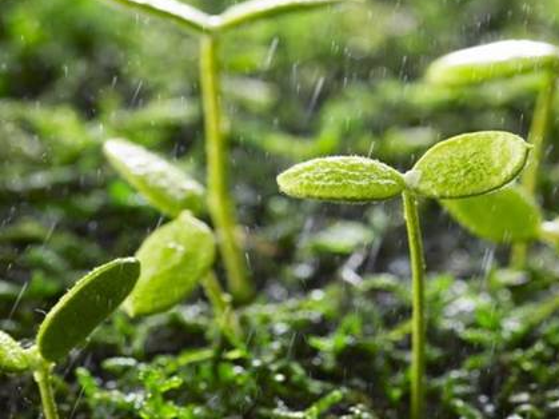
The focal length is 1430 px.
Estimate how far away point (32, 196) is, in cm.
27.8
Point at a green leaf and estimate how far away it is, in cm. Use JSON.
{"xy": [496, 62], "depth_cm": 22.4}
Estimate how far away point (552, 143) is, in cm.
31.0
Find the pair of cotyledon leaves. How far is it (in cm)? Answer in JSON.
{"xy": [230, 14], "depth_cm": 23.0}
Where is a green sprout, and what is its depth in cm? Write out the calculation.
Pixel: (214, 88)
Edges: (214, 16), (238, 302)
Apparent span = √((238 − 214)² + (302 − 16)²) = 287 px
True span ≈ 4.6 cm
Depth = focal length × true span / apparent span = 1430 × 4.6 / 287 = 22.9 cm
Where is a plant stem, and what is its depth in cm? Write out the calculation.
Pixel: (220, 176)
Edges: (204, 35), (239, 302)
Apparent span = √((239 − 204)² + (302 − 35)²) = 269 px
True span ≈ 4.4 cm
Depth = focal length × true span / apparent span = 1430 × 4.4 / 269 = 23.4 cm
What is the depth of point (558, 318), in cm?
24.7
